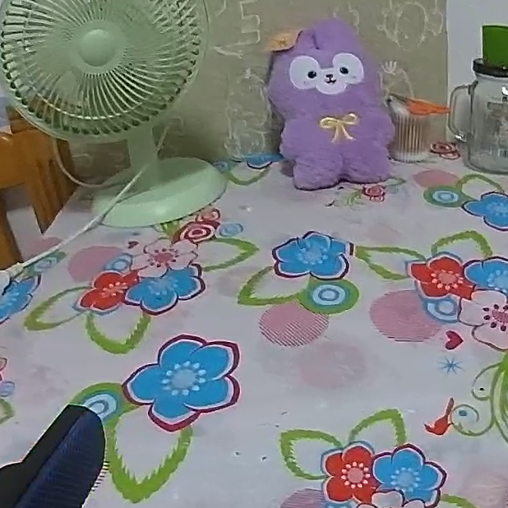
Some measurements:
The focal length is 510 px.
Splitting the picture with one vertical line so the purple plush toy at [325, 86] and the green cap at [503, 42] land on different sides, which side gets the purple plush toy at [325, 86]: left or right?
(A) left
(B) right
A
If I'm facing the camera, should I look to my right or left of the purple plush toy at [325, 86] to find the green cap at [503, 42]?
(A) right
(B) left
B
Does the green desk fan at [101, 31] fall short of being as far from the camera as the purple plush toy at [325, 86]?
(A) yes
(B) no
A
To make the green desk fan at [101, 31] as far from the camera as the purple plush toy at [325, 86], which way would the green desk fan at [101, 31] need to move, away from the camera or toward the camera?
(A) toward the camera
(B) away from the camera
B
